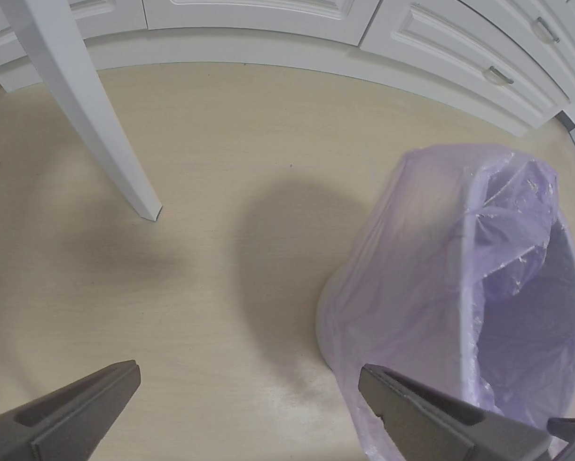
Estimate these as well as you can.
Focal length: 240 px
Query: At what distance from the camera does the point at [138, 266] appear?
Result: About 11.1 in
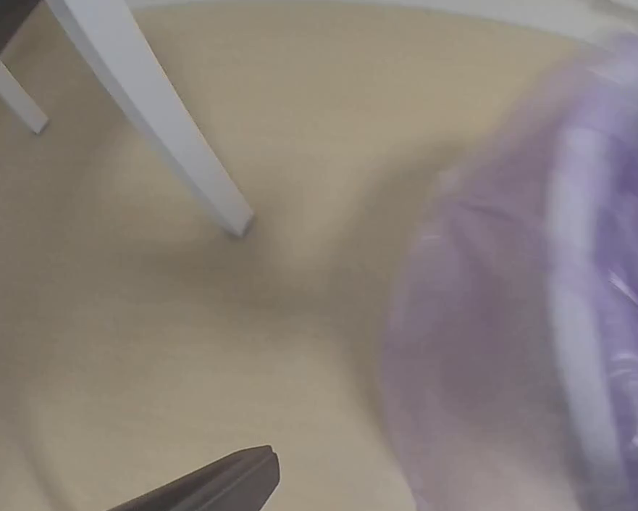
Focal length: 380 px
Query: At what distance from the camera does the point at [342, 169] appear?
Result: About 14.7 in
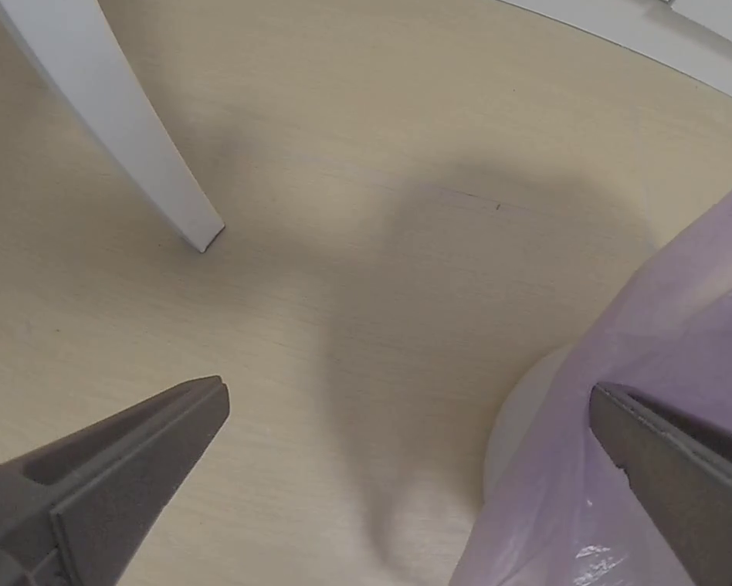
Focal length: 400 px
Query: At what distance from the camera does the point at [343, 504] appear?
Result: About 10.1 in
